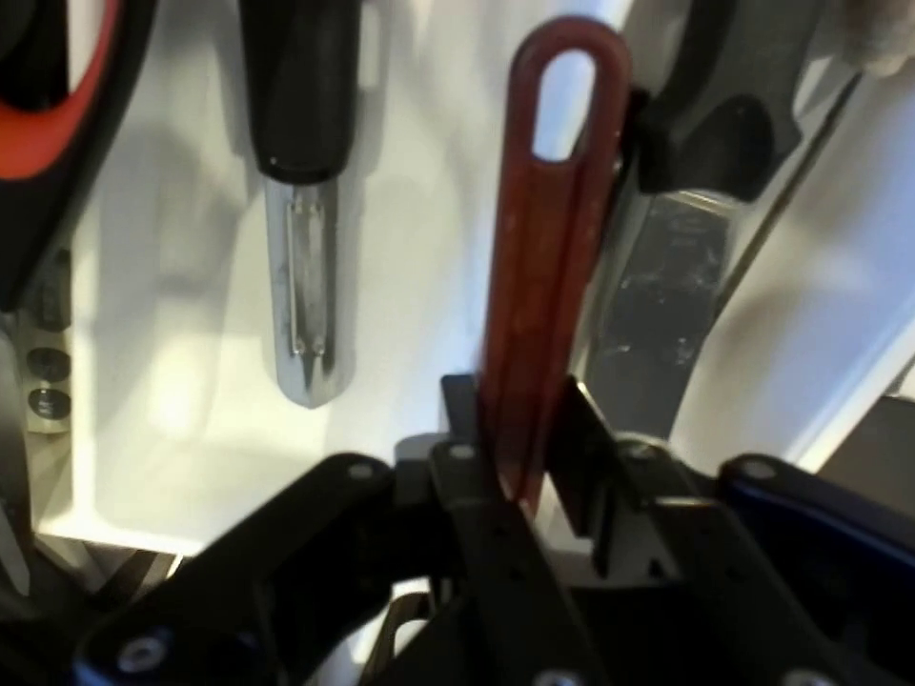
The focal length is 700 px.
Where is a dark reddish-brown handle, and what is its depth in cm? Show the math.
Pixel: (553, 191)
Edges: (494, 252), (593, 265)
Size in pixels = √((593 − 494)² + (265 − 252)²) = 100 px
True size ≈ 1.8 cm
Depth = focal length × true size ÷ size in pixels = 700 × 1.8 ÷ 100 = 12.6 cm
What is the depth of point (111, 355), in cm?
18.3
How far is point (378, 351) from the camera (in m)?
0.219
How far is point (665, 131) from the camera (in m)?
0.147
